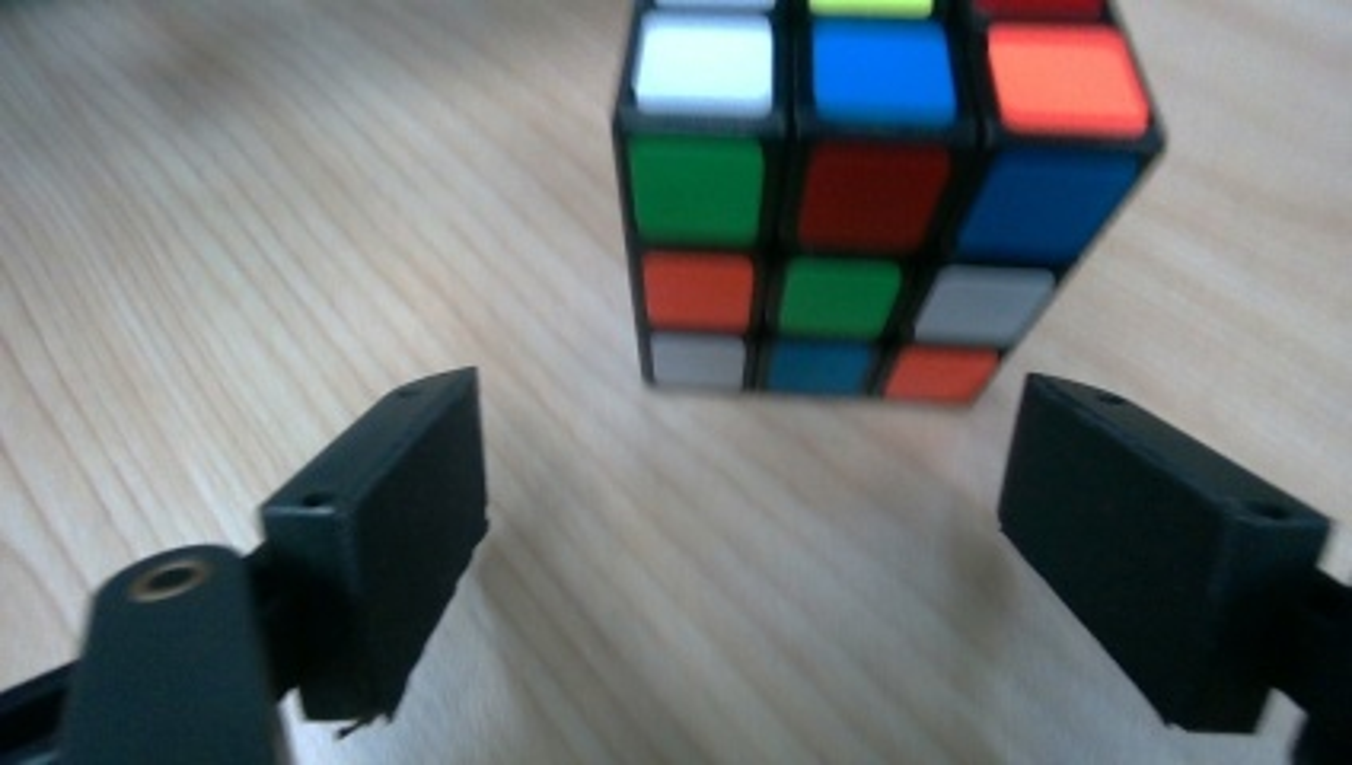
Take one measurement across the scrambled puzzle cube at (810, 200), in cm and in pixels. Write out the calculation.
Real span ~ 5.4 cm
Opposite edges: (623, 200), (1124, 200)
Span in the image = 1124 - 623 = 501 px
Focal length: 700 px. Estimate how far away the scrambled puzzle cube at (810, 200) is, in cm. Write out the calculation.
Depth = focal length * real span / span in the image = 700 * 5.4 / 501 = 7.5 cm
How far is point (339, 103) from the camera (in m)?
0.158
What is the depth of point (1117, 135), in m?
0.068
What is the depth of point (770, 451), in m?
0.112
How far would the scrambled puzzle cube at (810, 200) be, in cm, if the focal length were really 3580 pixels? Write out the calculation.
Depth = focal length * real span / span in the image = 3580 * 5.4 / 501 = 38.6 cm
